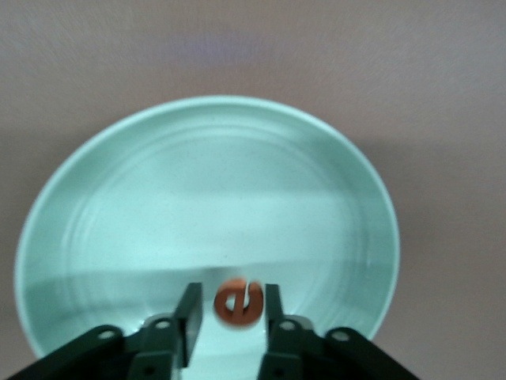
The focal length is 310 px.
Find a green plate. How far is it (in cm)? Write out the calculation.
Position in the image: (206, 199)
Endpoints: (20, 237), (398, 237)
Size in the image = 398 − 20 = 378 px
Physical size ≈ 18.7 cm
Depth = focal length × physical size / size in the image = 310 × 18.7 / 378 = 15.3 cm
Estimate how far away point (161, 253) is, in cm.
16.9
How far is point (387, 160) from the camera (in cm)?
18.4
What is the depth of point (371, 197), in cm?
16.5
